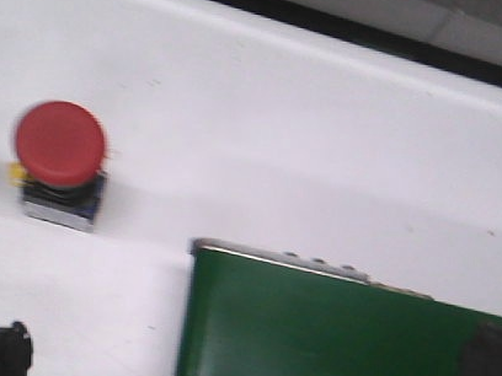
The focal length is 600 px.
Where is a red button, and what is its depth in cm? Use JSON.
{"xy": [60, 140], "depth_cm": 25.7}
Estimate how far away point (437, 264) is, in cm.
36.7
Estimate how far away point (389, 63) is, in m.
0.402
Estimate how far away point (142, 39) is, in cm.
36.4
